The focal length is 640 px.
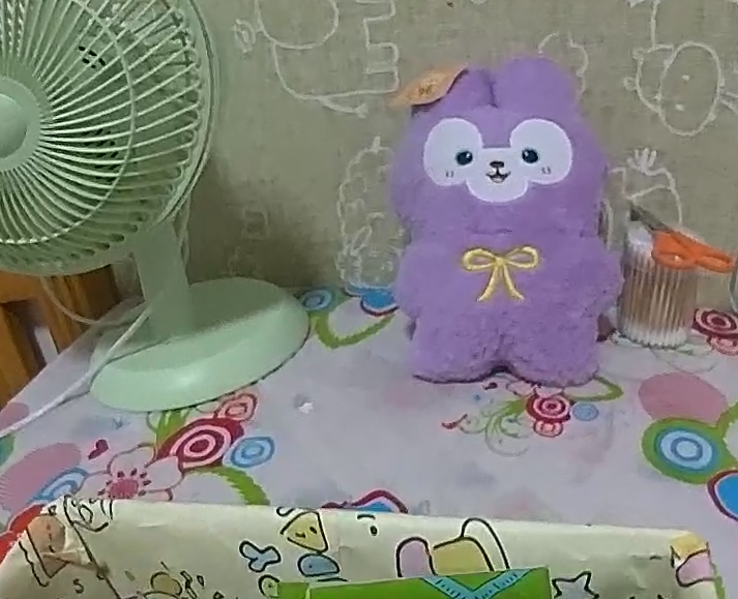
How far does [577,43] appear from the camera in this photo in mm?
414

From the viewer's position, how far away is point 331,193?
514 mm

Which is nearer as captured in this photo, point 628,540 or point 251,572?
point 628,540

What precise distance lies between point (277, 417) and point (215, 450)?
43mm

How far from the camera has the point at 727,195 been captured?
0.424m

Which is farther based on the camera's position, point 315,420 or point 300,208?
point 300,208

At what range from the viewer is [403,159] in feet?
1.354

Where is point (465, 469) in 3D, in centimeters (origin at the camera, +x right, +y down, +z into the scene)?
(4.9, 8.6, 31.6)

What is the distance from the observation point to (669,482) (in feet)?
0.939

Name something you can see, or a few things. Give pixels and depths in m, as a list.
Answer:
- purple plush bunny [505, 230]: 0.363 m
- box [174, 530]: 0.165 m

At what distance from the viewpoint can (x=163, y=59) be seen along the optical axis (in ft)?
0.956

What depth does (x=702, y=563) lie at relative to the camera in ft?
0.420

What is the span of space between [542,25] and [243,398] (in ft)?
1.081

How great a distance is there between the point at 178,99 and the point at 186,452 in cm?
19.9

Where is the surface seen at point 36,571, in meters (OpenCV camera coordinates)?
(-0.102, 0.074, 0.160)

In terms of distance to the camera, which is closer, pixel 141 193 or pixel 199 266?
pixel 141 193

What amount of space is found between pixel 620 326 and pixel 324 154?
10.20 inches

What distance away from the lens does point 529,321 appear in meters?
0.361
